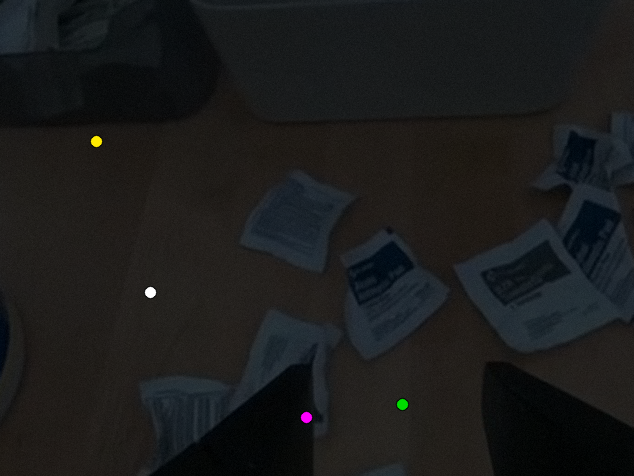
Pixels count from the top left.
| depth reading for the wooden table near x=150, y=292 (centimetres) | 29.1 |
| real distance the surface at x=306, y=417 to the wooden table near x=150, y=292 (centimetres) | 21.7 |
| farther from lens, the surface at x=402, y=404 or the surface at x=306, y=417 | surface at x=402, y=404 |
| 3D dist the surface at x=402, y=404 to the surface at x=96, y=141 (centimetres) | 22.9 |
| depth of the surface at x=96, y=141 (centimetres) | 34.9 |
